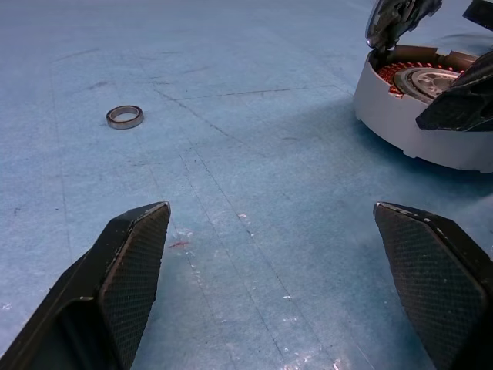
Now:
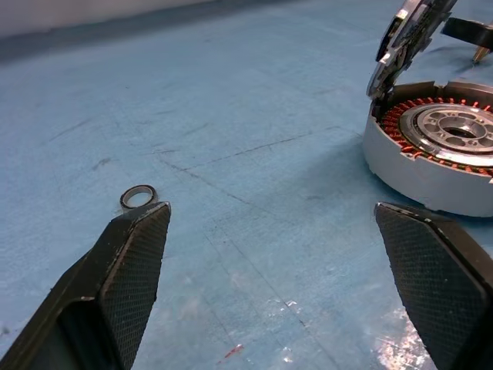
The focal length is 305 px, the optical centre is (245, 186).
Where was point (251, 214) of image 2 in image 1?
[227, 143]
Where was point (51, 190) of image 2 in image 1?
[45, 100]
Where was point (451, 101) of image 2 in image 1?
[449, 69]
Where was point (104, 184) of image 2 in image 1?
[96, 102]
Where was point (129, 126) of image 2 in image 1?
[132, 59]
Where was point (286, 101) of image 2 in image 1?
[290, 58]
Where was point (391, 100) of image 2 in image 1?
[391, 59]
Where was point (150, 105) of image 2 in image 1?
[157, 45]
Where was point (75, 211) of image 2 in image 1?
[64, 119]
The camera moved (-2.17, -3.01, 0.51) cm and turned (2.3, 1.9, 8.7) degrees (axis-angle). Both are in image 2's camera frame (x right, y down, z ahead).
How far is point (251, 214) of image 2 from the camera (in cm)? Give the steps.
In image 1: (227, 143)
Lens distortion: small
Corrected for the turn = (227, 143) rotated by (-2.3, -1.9, -8.7) degrees = (212, 159)
Shift in y = 159 - 214 = -55 px
Pixels from centre = 159 - 186 = -27 px
Depth = (focal length * move down - pixels from centre * move ahead) / shift = (305 * (-3.01) - (-27) * 0.51) / (-55) = (-918.05 - (-13.77)) / (-55) = -904.28 / (-55) = 16.4 cm
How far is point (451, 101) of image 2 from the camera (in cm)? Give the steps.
In image 1: (449, 69)
Lens distortion: small
Corrected for the turn = (449, 69) rotated by (-2.3, -1.9, -8.7) degrees = (413, 57)
Shift in y = 57 - 101 = -44 px
Pixels from centre = 57 - 186 = -129 px
Depth = (focal length * move down - pixels from centre * move ahead) / shift = (305 * (-3.01) - (-129) * 0.51) / (-44) = (-918.05 - (-65.79)) / (-44) = -852.26 / (-44) = 19.4 cm
